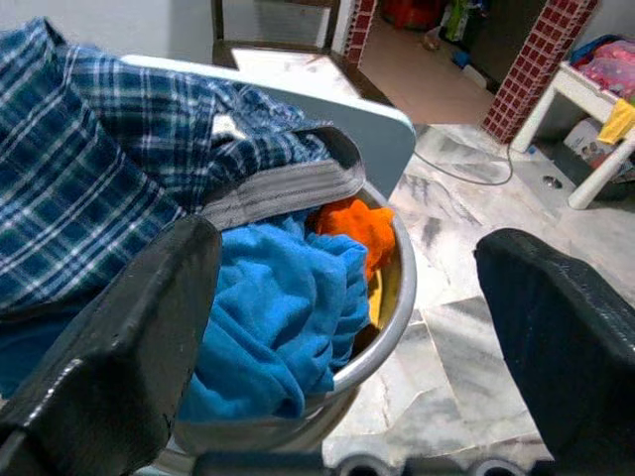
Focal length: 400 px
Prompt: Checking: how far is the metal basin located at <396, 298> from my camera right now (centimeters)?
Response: The metal basin located at <396, 298> sits about 35.7 cm away.

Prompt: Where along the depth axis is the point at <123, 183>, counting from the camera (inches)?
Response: Approximately 8.6 in.

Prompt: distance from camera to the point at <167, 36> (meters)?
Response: Maybe 1.137 m.

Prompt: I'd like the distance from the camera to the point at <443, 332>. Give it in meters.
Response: That's 1.059 m.

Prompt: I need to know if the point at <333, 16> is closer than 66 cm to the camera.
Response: No.

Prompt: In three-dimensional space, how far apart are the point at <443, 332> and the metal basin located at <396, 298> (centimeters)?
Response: My estimate is 77.7 cm.

